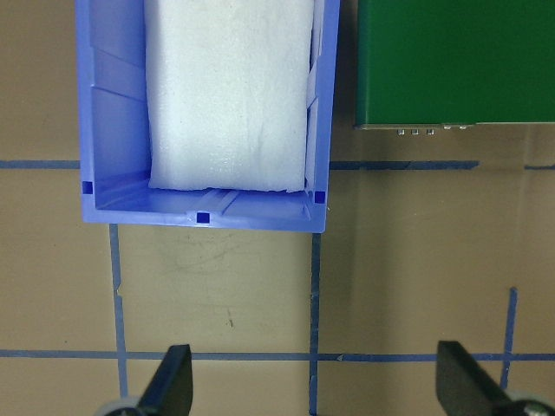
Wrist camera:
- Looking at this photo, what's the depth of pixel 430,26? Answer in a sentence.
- It's roughly 36.7 centimeters from the lens.
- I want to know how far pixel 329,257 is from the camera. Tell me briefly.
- 47.9 centimeters, roughly.
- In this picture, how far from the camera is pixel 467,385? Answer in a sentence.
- Its depth is about 12.0 centimeters.
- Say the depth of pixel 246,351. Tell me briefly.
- 50.0 centimeters from the camera.
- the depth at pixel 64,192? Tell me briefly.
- Close to 46.9 centimeters.
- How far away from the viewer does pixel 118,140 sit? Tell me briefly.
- 36.6 centimeters or so.
